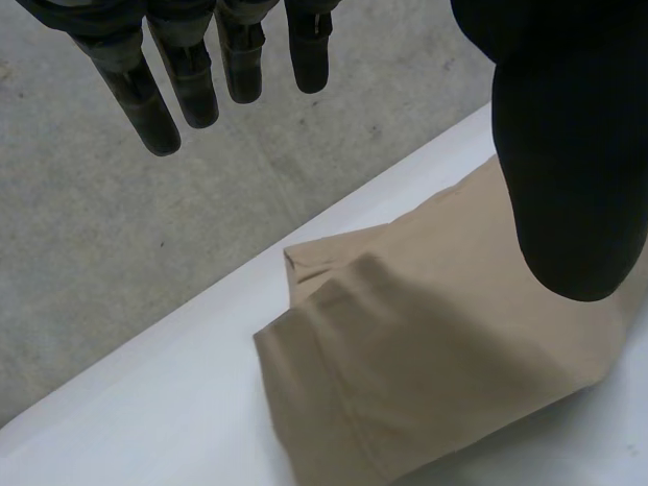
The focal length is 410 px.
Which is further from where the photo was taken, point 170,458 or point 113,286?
point 113,286

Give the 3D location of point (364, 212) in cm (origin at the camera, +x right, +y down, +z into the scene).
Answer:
(6.2, -4.7, 62.2)

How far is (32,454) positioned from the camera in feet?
1.383

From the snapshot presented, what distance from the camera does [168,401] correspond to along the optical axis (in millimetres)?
393

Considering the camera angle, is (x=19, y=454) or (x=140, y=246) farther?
(x=140, y=246)

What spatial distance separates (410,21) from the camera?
2.484 feet

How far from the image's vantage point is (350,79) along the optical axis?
2.395ft

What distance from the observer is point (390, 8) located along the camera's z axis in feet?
2.431

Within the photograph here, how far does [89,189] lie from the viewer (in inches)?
23.73

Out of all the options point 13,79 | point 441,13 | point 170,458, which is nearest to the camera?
point 170,458

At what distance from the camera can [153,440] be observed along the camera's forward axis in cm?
35.1

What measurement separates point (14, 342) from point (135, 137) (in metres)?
0.350

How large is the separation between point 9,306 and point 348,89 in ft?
2.078

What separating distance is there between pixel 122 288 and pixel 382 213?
416 mm

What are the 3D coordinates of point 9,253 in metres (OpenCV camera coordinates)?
(-0.447, 0.016, 0.576)

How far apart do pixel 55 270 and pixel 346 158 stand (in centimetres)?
50.1

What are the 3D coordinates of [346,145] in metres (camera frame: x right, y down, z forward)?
(0.041, -0.176, 0.741)

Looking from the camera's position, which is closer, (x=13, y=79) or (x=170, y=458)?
(x=170, y=458)

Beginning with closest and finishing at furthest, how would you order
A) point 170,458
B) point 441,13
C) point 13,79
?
point 170,458
point 13,79
point 441,13

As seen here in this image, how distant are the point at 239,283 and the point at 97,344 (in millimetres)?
247

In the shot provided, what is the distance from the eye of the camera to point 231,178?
67.5 cm

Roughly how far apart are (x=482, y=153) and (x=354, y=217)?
0.221 meters

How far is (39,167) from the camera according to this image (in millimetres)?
576
